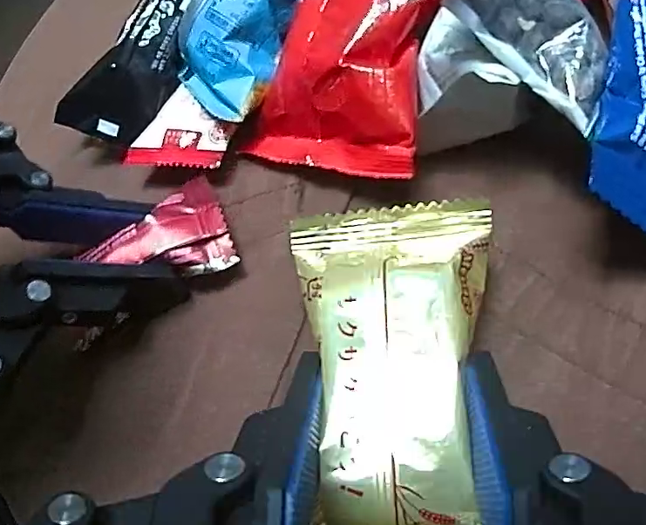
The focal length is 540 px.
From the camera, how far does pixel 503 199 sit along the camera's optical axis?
139 millimetres

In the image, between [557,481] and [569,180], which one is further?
[569,180]

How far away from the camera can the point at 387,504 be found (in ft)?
0.300

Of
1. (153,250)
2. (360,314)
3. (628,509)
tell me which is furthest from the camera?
(153,250)

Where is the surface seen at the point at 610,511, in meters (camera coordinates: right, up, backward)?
(0.039, -0.036, -0.061)

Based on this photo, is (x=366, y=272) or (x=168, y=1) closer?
(x=366, y=272)

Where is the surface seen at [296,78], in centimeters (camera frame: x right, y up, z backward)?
(-0.7, 4.7, -13.1)

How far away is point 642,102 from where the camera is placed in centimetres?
9.3

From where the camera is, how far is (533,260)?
0.129 m

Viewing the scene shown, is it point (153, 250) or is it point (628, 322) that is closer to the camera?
point (628, 322)

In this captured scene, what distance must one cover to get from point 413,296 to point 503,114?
0.050 meters

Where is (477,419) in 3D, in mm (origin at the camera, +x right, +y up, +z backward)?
(27, -28, -88)

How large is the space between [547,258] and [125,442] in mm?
129

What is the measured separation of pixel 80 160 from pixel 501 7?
0.619ft

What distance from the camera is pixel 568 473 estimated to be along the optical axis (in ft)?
0.230

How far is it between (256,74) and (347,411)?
0.097 meters

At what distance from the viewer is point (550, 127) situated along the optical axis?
143mm

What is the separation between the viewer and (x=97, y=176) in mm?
206

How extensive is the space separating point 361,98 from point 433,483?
0.085 m

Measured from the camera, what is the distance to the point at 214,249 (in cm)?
15.1

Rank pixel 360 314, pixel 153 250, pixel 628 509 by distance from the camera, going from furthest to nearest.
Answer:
pixel 153 250 > pixel 360 314 > pixel 628 509

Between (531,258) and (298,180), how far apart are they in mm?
74

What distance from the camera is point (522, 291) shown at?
0.126 meters
